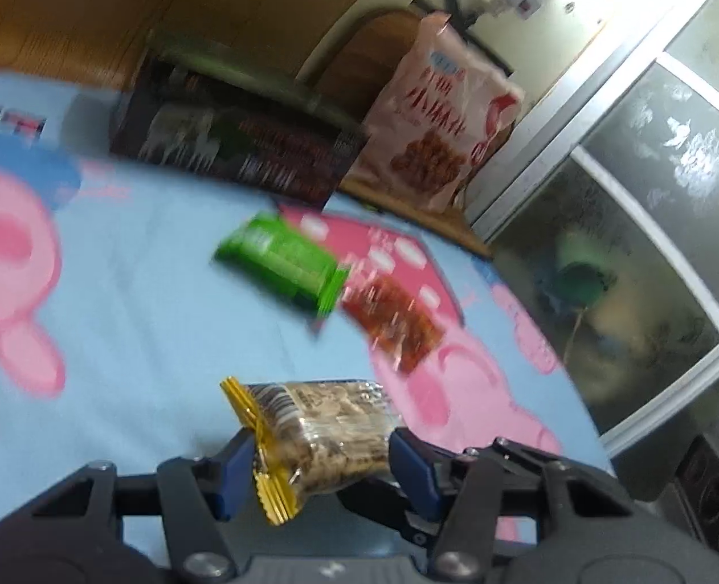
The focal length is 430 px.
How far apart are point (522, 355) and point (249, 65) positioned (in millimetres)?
415

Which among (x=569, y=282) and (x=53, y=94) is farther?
(x=569, y=282)

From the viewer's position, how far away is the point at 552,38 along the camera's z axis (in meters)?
0.558

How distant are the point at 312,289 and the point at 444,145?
336mm

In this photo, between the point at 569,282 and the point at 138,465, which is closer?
the point at 138,465

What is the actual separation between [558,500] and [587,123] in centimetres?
75.3

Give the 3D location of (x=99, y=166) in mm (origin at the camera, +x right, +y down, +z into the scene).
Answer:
(-172, -90, 238)

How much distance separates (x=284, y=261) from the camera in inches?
9.92

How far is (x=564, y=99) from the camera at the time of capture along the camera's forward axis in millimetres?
628

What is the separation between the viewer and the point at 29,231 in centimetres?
16.6

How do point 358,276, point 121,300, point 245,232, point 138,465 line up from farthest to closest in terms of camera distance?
point 358,276 > point 245,232 > point 121,300 > point 138,465

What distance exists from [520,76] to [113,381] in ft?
2.326

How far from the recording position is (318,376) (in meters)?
0.228

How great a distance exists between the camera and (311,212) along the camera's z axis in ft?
1.217

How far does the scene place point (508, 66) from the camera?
1.891 feet

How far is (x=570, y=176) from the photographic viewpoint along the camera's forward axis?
66.5 centimetres

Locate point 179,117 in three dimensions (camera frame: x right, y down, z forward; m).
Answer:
(-0.123, -0.126, 0.261)
